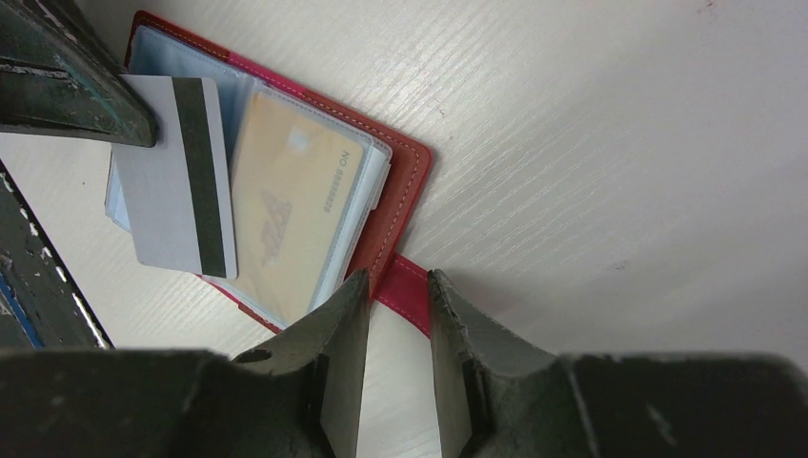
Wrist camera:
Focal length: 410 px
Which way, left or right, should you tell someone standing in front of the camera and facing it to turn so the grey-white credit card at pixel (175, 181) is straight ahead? right
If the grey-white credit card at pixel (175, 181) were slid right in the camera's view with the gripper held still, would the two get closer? yes
